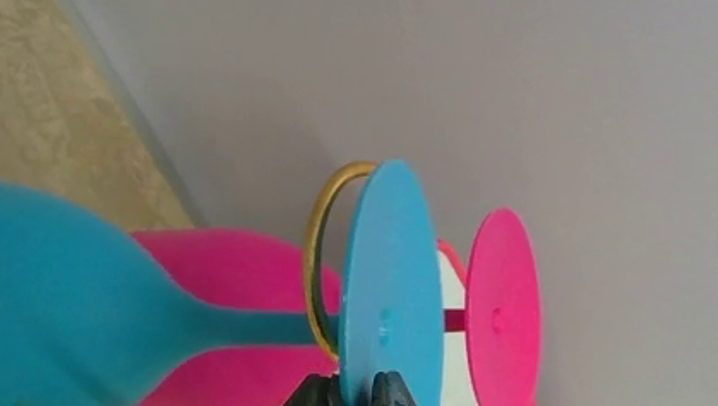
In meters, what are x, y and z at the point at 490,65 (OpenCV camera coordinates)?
(0.083, -0.085, 0.466)

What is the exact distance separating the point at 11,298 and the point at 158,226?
458 millimetres

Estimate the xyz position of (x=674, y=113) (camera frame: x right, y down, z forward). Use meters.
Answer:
(0.191, -0.054, 0.441)

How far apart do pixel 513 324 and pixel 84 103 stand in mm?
396

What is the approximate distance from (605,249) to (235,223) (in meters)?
0.310

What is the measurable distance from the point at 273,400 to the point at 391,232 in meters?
0.150

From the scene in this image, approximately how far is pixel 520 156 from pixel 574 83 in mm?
68

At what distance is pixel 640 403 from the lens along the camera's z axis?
2.037 feet

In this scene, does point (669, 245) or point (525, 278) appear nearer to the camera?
point (525, 278)

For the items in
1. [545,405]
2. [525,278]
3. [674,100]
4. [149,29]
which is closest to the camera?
[525,278]

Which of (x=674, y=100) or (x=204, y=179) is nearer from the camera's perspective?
(x=674, y=100)

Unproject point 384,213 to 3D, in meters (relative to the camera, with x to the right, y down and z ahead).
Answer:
(0.005, 0.002, 0.146)

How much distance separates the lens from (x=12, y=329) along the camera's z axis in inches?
5.60

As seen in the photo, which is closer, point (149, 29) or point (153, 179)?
point (149, 29)

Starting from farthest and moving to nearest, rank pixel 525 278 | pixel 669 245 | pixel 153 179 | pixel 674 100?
1. pixel 153 179
2. pixel 669 245
3. pixel 674 100
4. pixel 525 278

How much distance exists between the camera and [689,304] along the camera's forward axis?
0.529 metres

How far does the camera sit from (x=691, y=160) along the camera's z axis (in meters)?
0.456

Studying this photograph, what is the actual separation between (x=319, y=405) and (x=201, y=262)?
0.165 meters

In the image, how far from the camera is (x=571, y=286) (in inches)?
22.07

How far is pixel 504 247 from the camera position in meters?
0.247

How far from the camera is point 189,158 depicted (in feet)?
2.003

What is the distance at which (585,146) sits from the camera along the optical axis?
18.80 inches

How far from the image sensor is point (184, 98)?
22.66 inches
